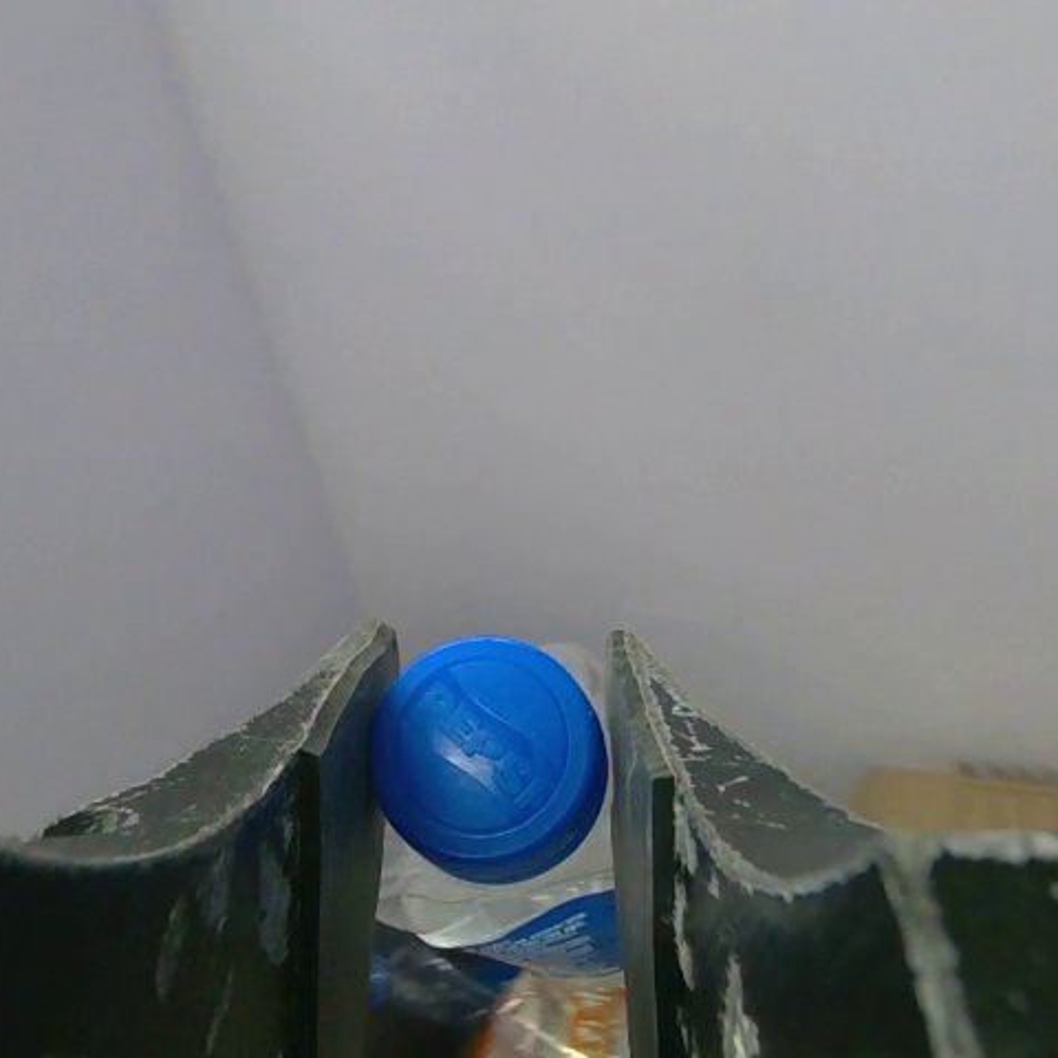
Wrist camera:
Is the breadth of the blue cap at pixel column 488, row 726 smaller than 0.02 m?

Nope.

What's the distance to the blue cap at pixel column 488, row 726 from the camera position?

0.121 m.

